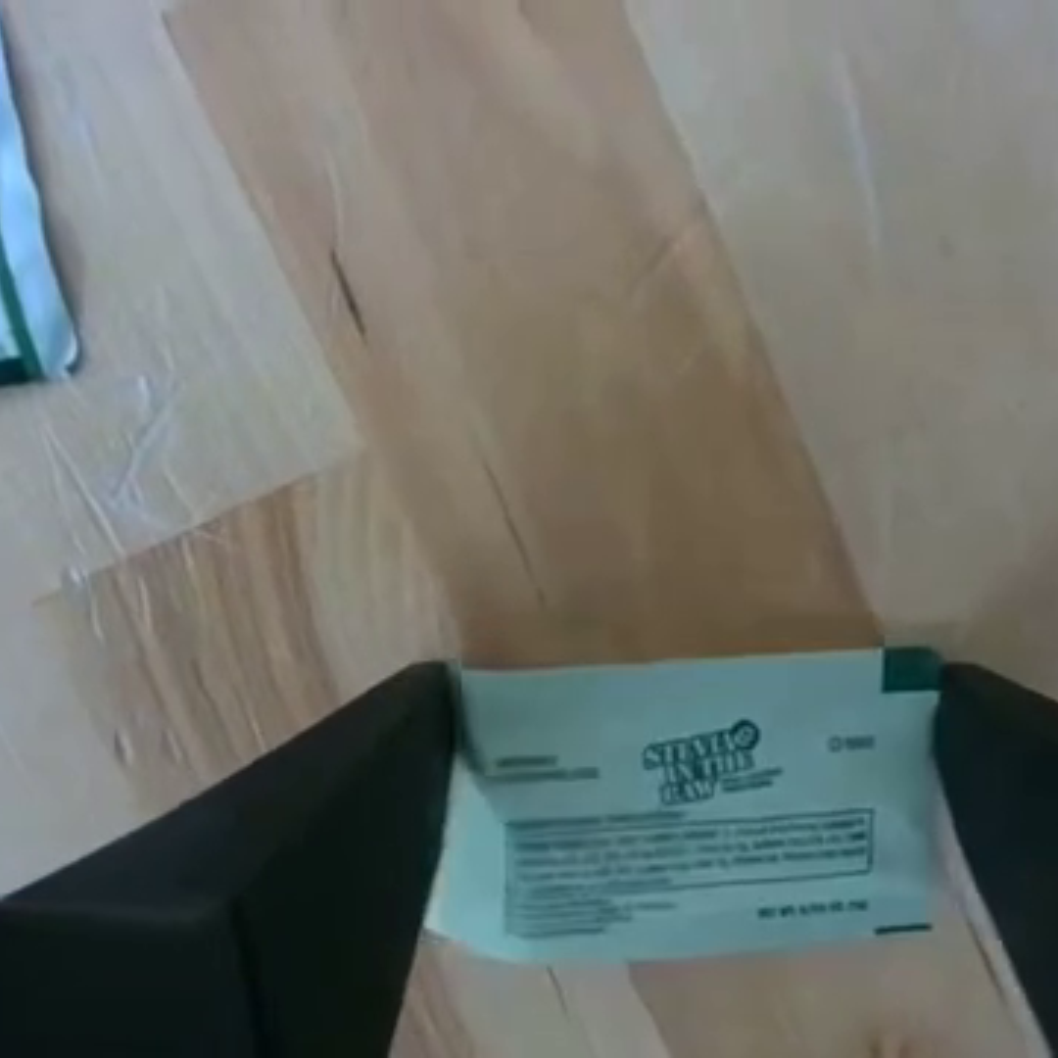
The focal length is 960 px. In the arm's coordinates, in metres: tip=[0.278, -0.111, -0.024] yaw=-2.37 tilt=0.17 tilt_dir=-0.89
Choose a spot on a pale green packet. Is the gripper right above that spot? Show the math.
Pale green packet: pixel (689, 839)
Spot straight below the gripper: (699, 703)
Error right in the image ~ -0.003 m
Error up in the image ~ -0.005 m
Image right, in the arm's axes = (cos(yaw), sin(yaw)) = (cos(-2.37), sin(-2.37)) = (-0.717, -0.697)
Image up, in the arm's axes = (-sin(yaw), cos(yaw)) = (0.697, -0.717)
Move = error right * image right + error up * image up = -0.003 * (-0.717, -0.697) + (-0.005) * (0.697, -0.717) = (-0.001, 0.006) m
Target = tip + move = (0.278, -0.111) + (-0.001, 0.006) = (0.277, -0.105) m
Distance to move = sqrt((-0.001)**2 + 0.006**2) = 0.006 m
Lined up (within 0.02 m)? 0.006 < 0.02, so yes
